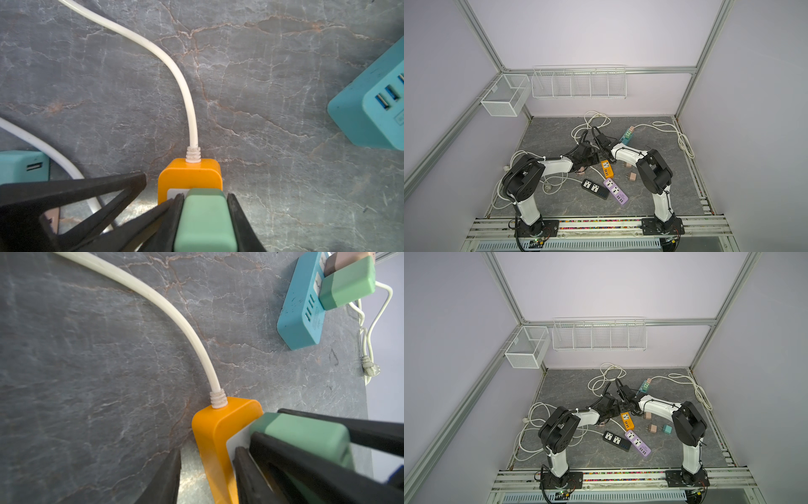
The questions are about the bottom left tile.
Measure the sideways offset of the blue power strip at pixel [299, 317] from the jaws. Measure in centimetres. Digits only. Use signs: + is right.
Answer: 11.2
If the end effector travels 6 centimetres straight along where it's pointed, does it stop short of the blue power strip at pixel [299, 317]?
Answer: Yes
